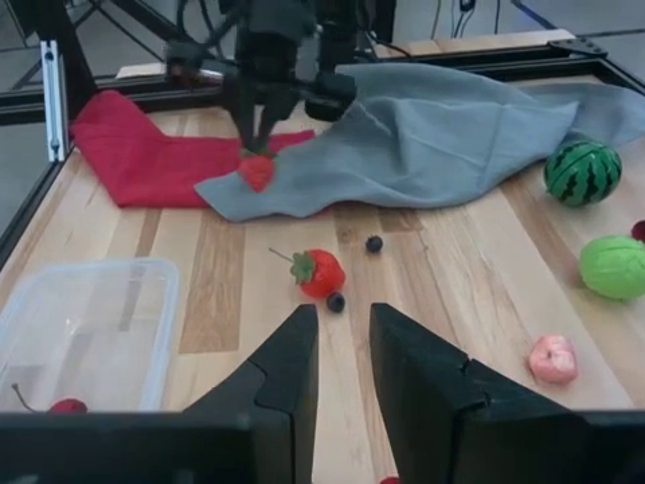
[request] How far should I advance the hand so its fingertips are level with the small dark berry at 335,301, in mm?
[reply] 212 millimetres
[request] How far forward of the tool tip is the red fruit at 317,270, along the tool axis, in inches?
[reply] 8.7 inches
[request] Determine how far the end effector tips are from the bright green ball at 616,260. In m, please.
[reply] 0.311 metres
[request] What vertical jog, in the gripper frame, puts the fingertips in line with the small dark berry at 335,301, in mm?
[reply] Down by 108 millimetres
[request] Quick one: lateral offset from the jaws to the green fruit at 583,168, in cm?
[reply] Right by 23.8 centimetres
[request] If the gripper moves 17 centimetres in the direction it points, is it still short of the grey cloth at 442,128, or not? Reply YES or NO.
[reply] YES
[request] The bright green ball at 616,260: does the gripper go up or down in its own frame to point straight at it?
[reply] Down
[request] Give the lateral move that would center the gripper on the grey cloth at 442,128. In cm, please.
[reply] Right by 14.5 centimetres
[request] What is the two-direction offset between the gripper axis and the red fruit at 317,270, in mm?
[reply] Right by 1 millimetre, down by 85 millimetres
